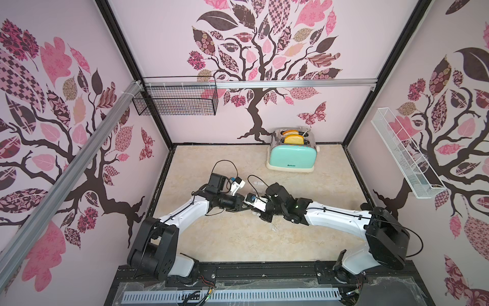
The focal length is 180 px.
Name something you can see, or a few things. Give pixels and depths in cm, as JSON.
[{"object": "black base rail", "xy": [268, 277], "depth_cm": 75.4}, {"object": "white slotted cable duct", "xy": [315, 293], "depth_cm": 71.6}, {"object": "mint green toaster", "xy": [290, 150], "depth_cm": 97.1}]
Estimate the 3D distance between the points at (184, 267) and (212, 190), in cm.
26.6
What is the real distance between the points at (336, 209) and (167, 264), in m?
0.473
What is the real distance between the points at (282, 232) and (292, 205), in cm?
27.9
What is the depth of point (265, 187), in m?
1.026
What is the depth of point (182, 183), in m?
1.057
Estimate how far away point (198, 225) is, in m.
0.892
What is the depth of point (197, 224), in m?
0.897
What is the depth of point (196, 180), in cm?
108.3
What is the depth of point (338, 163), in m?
1.141
